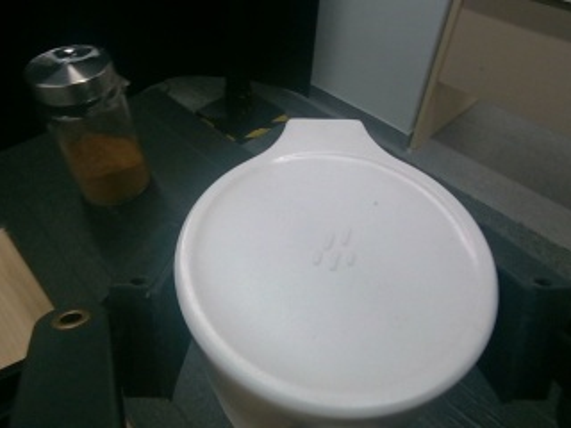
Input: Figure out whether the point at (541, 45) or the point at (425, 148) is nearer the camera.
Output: the point at (541, 45)
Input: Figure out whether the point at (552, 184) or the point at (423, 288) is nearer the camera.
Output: the point at (423, 288)
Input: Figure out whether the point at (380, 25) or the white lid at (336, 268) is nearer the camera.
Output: the white lid at (336, 268)
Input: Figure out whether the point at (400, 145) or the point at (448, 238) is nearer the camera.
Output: the point at (448, 238)
